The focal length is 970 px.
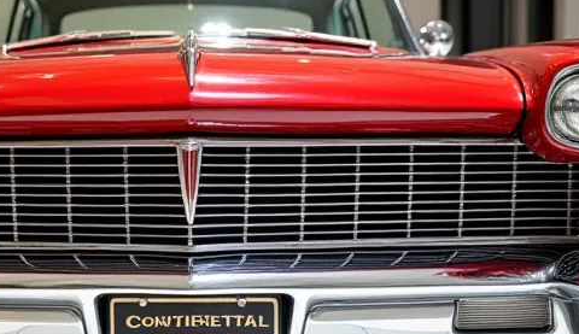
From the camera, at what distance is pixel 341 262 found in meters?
1.88

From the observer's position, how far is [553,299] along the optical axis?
1.92 meters

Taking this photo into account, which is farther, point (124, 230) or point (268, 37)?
point (268, 37)

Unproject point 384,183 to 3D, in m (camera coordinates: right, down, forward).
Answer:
(0.19, 0.03, 1.94)

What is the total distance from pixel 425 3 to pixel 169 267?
977 cm

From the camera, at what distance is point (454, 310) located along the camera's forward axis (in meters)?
1.89

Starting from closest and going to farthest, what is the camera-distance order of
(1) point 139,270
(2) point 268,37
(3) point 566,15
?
(1) point 139,270 < (2) point 268,37 < (3) point 566,15

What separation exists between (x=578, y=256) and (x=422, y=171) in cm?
34

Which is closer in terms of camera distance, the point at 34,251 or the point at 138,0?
the point at 34,251

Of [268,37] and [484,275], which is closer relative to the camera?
[484,275]

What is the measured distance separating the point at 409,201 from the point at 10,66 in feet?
2.80

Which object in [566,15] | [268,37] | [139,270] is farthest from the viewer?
[566,15]

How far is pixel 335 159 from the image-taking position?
1935 mm

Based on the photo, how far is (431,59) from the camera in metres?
2.24

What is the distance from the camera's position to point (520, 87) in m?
1.96

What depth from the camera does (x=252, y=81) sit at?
6.03ft

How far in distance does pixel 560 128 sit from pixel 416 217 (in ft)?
1.06

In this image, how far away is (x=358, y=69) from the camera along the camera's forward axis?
1.94 meters

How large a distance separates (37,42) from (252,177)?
1022mm

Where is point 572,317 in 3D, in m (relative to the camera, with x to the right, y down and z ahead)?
(0.54, 0.29, 1.93)

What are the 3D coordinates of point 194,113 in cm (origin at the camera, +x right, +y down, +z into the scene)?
(-18, -10, 179)

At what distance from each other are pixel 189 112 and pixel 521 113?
65cm

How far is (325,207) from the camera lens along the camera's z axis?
1937 mm
